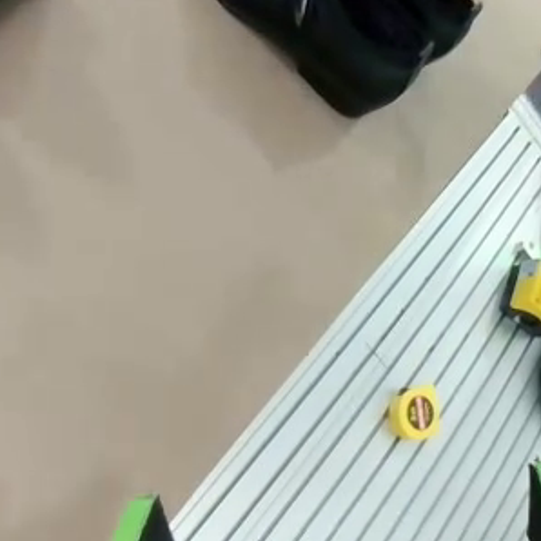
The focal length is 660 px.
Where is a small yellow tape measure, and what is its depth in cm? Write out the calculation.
Pixel: (414, 413)
Edges: (413, 387), (413, 440)
Size in the image = 440 - 387 = 53 px
True size ≈ 5.8 cm
Depth = focal length · true size / size in the image = 660 · 5.8 / 53 = 72.2 cm
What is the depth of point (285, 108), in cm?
55.7
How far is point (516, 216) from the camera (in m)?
0.92
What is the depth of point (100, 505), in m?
0.41
